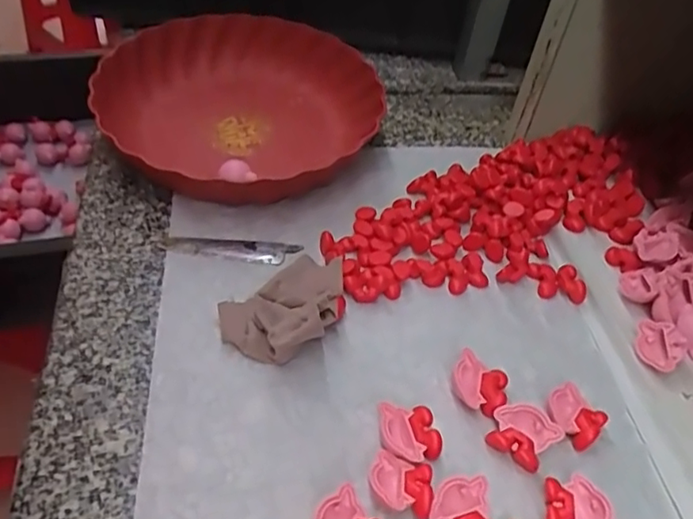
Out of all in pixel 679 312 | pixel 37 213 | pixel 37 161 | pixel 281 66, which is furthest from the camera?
pixel 37 161

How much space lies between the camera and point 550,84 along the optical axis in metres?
0.510

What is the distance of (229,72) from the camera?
0.588 meters

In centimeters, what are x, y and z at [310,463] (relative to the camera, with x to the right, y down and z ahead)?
(-2.0, 11.6, 33.5)

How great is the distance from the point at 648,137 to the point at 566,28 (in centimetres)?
12.4

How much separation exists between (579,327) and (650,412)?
72 mm

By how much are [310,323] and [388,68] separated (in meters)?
0.383

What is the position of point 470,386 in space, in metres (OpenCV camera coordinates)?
(0.075, 0.078, 0.364)

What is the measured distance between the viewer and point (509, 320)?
0.426 m

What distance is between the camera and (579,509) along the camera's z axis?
0.320m

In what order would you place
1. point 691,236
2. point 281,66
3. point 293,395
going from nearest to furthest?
point 293,395, point 691,236, point 281,66

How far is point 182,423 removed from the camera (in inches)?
13.30

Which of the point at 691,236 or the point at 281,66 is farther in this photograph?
the point at 281,66

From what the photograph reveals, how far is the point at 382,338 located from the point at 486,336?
73 millimetres

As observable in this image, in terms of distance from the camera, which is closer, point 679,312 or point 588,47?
point 679,312

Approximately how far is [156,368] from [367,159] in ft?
0.888

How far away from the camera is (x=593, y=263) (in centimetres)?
45.8

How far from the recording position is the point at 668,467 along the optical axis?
35.5 cm

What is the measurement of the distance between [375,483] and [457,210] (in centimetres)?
23.9

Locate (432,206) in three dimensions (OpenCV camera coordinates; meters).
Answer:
(0.069, -0.043, 0.479)

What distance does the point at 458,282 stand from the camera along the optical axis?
438 mm

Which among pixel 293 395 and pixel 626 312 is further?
pixel 626 312

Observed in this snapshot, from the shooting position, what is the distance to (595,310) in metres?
0.434
